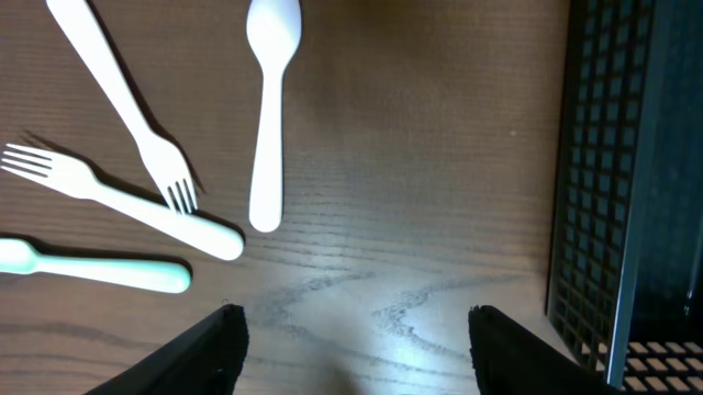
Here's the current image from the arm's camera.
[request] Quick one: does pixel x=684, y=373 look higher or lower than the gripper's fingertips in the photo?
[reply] In the photo, pixel x=684, y=373 appears lower than the gripper's fingertips.
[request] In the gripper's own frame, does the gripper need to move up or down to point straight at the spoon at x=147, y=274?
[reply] In the gripper's own frame, the vertical direction toward the spoon at x=147, y=274 is down.
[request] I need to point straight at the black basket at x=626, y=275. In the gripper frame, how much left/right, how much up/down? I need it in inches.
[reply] It's 5.0 in right and 1.3 in down in the gripper's frame.
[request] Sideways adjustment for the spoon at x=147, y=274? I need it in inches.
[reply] 5.7 in left or so.
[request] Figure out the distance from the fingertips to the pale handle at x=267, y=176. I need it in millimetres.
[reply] About 162 mm from the pale handle at x=267, y=176.
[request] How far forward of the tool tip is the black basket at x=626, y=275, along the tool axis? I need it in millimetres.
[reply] Still 60 mm.
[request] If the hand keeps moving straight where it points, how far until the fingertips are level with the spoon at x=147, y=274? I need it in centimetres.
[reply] About 12.9 cm.
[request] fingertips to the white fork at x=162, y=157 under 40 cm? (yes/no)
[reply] yes
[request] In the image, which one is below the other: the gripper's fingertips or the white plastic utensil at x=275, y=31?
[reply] The gripper's fingertips appear below the white plastic utensil at x=275, y=31 in the image.
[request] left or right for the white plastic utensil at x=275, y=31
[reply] Looks like left.
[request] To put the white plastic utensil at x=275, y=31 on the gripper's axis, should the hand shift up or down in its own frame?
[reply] Move up.
